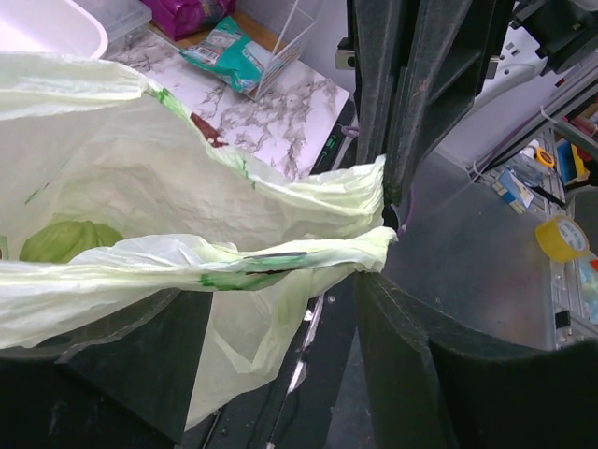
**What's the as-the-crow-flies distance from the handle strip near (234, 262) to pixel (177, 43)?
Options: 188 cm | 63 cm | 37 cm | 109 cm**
63 cm

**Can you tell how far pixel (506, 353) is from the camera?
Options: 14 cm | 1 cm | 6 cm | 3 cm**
6 cm

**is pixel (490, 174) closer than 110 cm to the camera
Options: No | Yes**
Yes

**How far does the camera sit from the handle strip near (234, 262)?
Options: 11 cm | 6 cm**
11 cm

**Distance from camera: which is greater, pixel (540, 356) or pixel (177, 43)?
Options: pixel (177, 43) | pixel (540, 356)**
pixel (177, 43)

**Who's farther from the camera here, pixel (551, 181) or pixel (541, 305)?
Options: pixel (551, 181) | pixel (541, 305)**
pixel (551, 181)

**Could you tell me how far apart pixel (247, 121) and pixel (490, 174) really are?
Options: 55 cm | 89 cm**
55 cm

